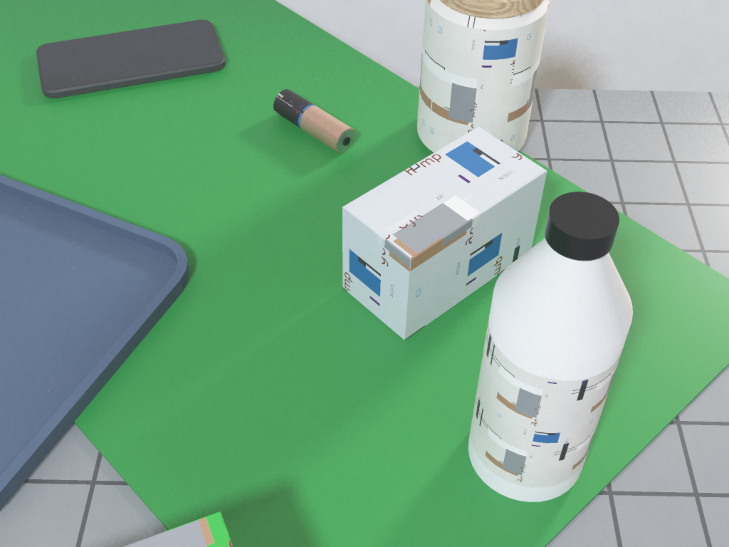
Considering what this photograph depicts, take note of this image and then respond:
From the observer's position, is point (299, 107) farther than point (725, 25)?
No

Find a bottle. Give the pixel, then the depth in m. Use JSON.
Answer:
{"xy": [550, 354], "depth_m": 0.427}

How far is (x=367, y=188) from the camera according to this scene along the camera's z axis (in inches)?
27.29

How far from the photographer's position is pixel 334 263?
640 mm

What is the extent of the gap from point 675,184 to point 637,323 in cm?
14.9

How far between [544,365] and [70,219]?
0.377 meters

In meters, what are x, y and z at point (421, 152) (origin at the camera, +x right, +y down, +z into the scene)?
(0.044, -0.092, 0.722)

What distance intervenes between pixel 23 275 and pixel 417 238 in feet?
0.875

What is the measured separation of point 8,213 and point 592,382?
1.412 feet

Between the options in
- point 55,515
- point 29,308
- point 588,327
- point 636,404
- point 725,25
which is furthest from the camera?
point 725,25

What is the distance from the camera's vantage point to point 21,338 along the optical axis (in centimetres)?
58.8

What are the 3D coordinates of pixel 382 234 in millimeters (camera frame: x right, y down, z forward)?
(11, -23, 555)

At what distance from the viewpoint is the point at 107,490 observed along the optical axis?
52.3 cm

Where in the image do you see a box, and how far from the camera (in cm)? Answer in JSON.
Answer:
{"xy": [440, 230], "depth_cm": 55.8}

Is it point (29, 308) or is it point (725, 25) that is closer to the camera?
point (29, 308)

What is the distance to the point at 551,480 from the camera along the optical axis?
503 millimetres

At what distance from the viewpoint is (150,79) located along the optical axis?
775 millimetres

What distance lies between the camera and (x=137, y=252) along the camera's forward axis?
641mm

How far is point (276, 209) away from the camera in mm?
676
